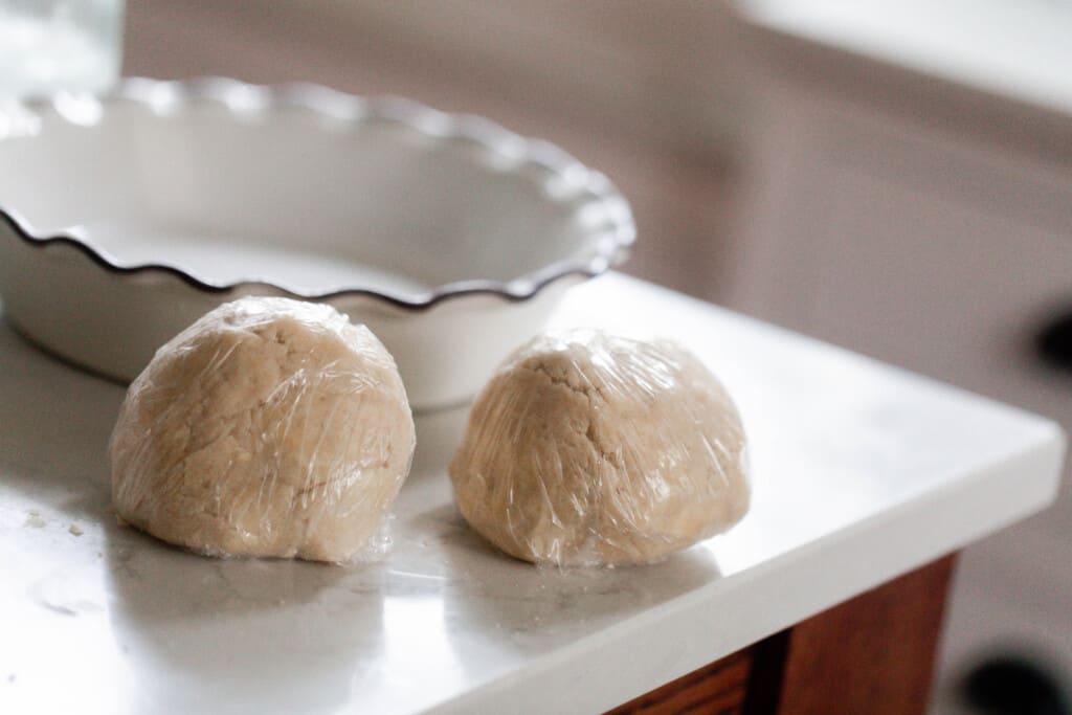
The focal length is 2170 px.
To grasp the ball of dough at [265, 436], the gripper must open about four inches.
